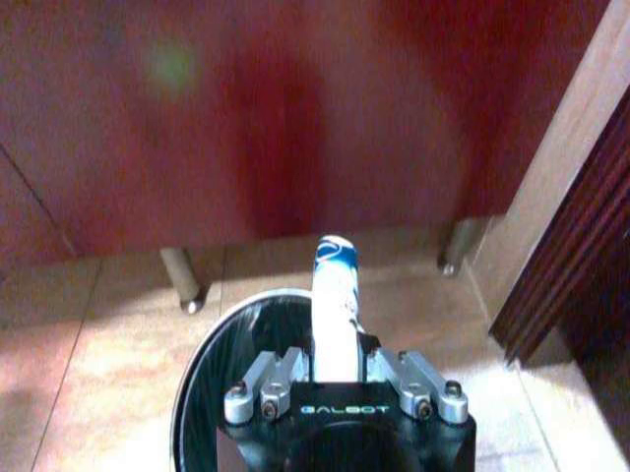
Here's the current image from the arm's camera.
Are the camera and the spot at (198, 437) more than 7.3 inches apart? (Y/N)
Y
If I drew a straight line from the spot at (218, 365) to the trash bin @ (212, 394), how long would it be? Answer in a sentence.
Measured in 3D, the distance from the spot at (218, 365) to the trash bin @ (212, 394) is 1.2 inches.
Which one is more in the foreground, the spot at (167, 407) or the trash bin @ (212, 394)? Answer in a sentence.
Looking at the spot at (167, 407) and the trash bin @ (212, 394), what sits nearer the lens is the trash bin @ (212, 394).
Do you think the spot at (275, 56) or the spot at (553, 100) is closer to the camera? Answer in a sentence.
From the camera's viewpoint, the closer of the spot at (275, 56) and the spot at (553, 100) is the spot at (275, 56).
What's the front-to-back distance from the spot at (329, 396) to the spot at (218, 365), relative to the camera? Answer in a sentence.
The depth gap between the spot at (329, 396) and the farther spot at (218, 365) is 11.2 inches.
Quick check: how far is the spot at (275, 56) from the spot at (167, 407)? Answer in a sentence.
The Euclidean distance from the spot at (275, 56) to the spot at (167, 407) measures 22.2 inches.
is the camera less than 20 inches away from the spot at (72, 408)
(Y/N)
N
